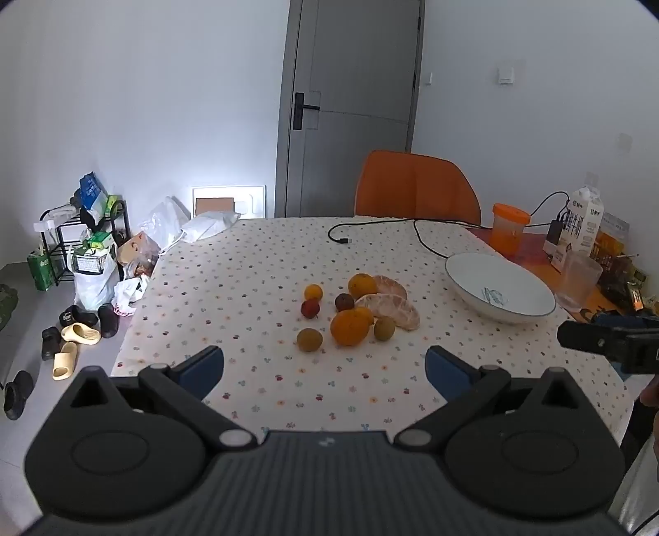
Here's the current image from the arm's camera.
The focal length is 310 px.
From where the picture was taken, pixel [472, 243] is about 684 mm away.
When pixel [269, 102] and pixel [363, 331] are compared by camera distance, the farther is pixel [269, 102].
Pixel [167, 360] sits 290 mm from the camera.
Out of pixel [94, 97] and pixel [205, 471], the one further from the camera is pixel [94, 97].
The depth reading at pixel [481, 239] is 726 mm.
